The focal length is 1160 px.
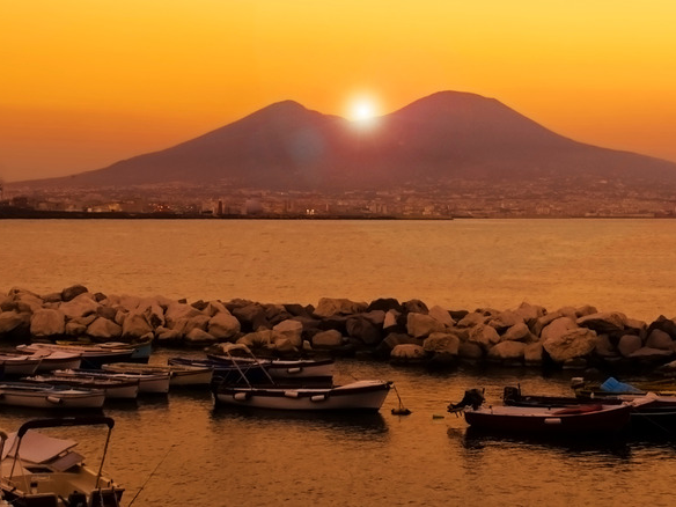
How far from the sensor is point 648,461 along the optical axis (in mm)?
24900

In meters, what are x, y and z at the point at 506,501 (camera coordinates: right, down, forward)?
(3.22, 4.74, 22.09)

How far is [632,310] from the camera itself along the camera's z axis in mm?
65689

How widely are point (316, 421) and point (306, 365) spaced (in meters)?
4.79

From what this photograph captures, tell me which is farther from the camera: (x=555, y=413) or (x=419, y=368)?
(x=419, y=368)

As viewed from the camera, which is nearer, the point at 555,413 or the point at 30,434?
the point at 30,434

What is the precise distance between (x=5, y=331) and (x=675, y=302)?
43279 millimetres

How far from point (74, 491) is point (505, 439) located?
1191 cm

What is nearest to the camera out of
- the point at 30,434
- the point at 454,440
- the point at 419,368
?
the point at 30,434

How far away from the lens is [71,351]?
3591cm

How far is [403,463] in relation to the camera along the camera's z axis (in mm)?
24872

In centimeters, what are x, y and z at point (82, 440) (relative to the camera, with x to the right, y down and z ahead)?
(-581, 426, 2668)

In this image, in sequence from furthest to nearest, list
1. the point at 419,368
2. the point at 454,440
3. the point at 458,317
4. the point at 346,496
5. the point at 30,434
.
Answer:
the point at 458,317 → the point at 419,368 → the point at 454,440 → the point at 346,496 → the point at 30,434

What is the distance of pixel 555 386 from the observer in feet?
109

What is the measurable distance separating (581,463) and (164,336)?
20874 mm

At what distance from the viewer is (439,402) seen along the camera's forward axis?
3109cm

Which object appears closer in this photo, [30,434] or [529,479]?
[30,434]

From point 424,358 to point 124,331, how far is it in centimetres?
1122

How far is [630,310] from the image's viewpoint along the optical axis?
65756mm

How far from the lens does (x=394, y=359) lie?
123ft

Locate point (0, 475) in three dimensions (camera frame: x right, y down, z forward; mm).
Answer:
(-5049, 3320, 17583)

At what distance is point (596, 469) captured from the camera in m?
24.3

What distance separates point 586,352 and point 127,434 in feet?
50.1
